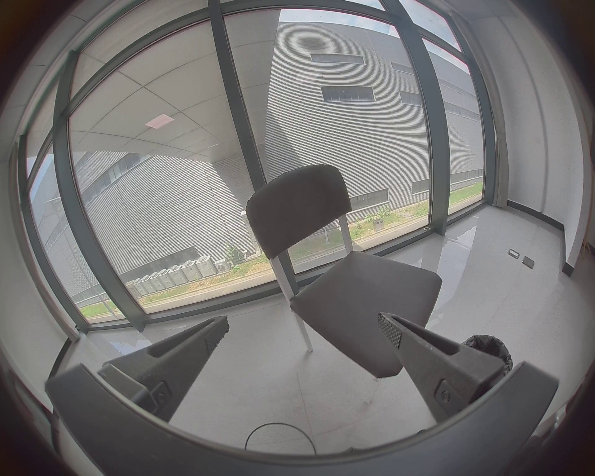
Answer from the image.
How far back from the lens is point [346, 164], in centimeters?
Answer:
97.1 centimeters
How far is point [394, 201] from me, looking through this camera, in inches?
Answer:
45.3 inches
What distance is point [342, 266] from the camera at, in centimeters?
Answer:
57.8 centimeters
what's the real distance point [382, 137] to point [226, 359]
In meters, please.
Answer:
1.722 meters
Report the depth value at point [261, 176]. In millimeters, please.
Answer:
743 millimeters
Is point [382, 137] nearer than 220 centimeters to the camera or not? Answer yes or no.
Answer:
Yes
